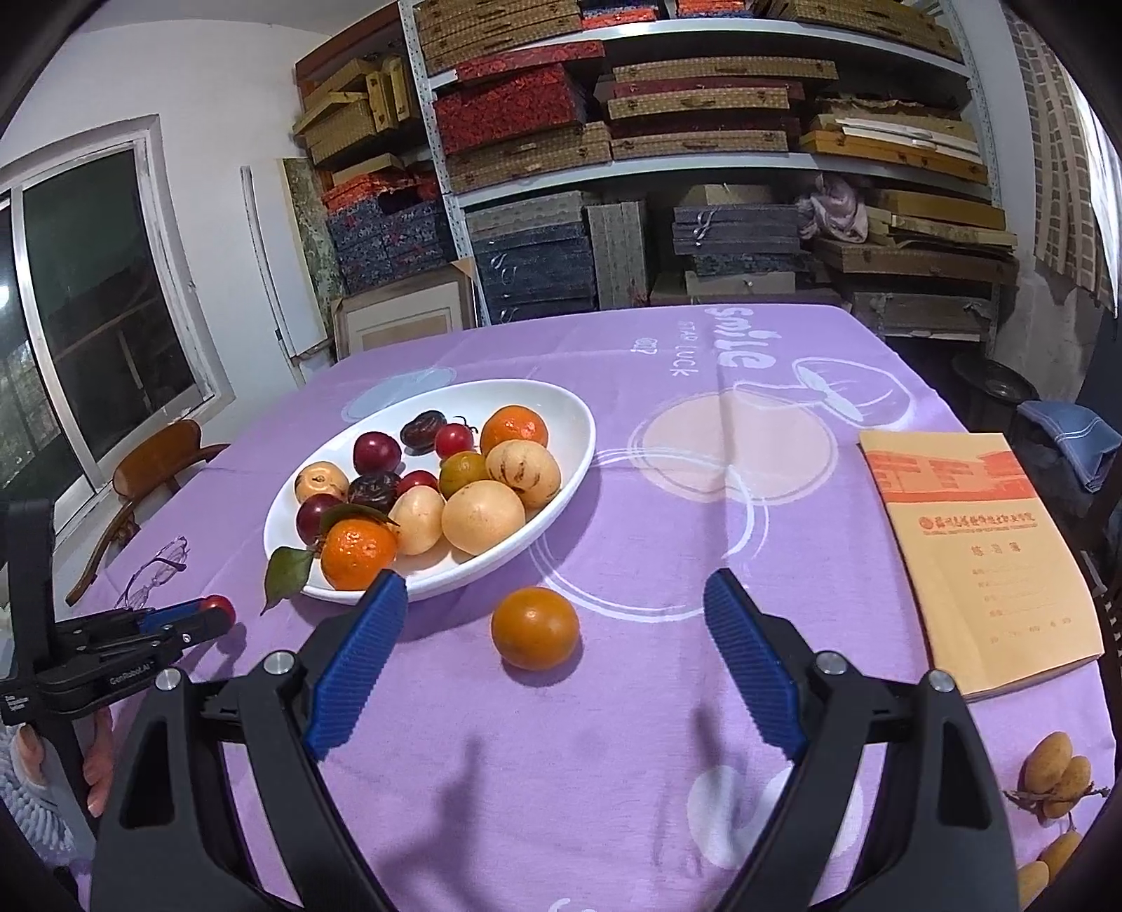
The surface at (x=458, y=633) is 0.000 metres above the work surface.
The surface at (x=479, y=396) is 0.029 metres above the work surface.
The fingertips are 0.080 metres off the work surface.
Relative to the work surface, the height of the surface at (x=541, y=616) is 0.034 metres.
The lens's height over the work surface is 0.180 metres.
